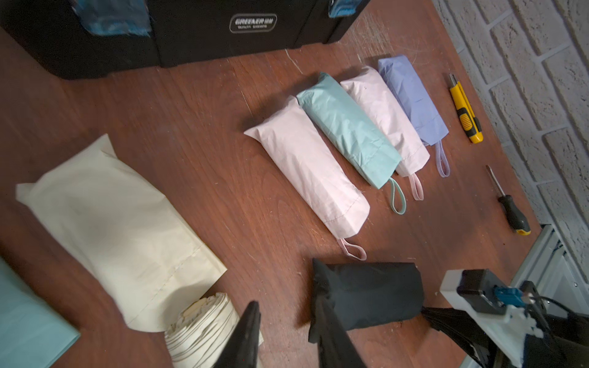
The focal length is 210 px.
The depth of the flat cream sleeve seen at <111, 223> is 18 centimetres.
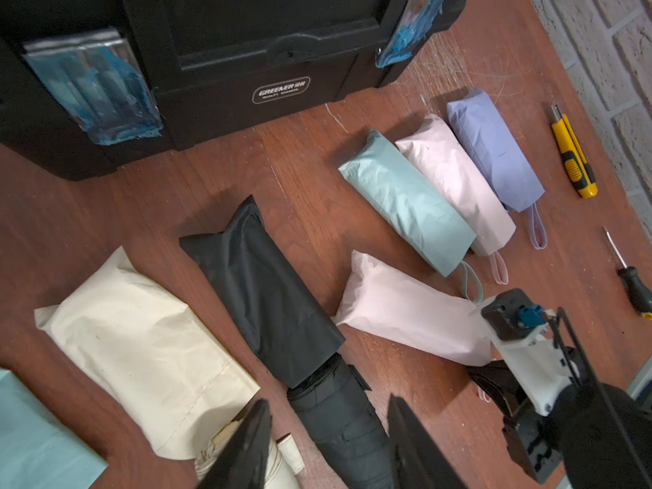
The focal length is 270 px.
The depth of the black plastic toolbox seen at <243, 64> is 21 centimetres.
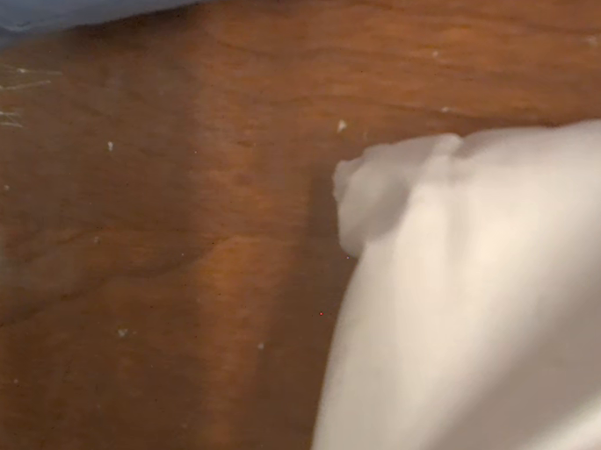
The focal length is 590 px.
The depth of pixel <319, 86> is 12 centimetres.
